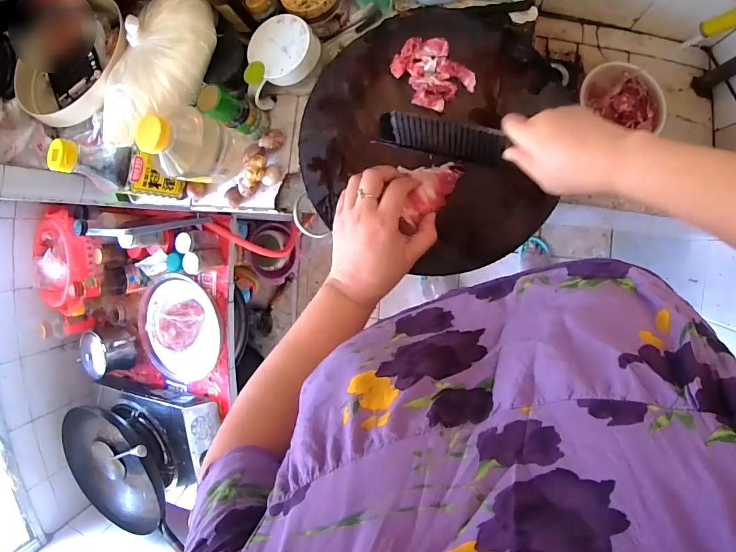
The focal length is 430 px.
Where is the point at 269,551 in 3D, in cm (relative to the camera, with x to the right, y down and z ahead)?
(-6.4, 15.2, 20.1)

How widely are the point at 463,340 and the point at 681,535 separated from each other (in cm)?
18.1

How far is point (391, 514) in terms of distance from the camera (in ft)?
0.63

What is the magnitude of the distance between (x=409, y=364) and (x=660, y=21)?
846 millimetres

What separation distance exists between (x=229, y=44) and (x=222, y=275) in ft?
1.87

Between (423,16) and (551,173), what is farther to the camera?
(423,16)

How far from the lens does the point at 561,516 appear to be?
152 millimetres

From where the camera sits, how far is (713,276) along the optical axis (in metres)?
0.65

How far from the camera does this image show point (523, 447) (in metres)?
0.19

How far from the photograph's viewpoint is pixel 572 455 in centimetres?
17.5

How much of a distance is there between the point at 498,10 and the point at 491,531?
56.8cm

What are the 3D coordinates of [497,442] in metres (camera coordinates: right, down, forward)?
(0.062, 0.086, 0.200)

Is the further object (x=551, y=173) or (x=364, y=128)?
(x=364, y=128)

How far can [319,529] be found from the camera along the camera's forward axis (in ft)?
0.65

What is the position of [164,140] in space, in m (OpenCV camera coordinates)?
(-0.227, -0.137, 0.409)

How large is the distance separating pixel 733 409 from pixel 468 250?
1.105 ft

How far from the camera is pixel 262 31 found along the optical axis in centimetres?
43.4

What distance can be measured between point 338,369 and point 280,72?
33.5cm

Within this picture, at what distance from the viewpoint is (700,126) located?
0.64m

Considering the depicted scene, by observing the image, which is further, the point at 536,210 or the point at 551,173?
the point at 536,210

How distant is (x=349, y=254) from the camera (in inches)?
16.48
